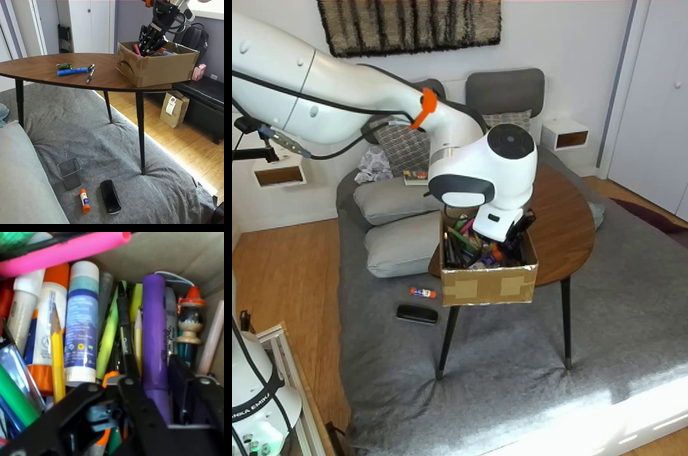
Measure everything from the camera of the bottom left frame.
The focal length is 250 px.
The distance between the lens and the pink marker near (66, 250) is 0.130 meters.
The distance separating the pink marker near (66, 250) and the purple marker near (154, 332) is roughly 0.084 meters.
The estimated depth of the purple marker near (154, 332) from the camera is 0.180 meters.
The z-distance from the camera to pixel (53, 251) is 0.135 meters.
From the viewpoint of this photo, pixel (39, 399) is 0.150 meters away.
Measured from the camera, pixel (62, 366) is 0.151 meters away.
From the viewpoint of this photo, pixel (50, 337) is 0.166 meters away.
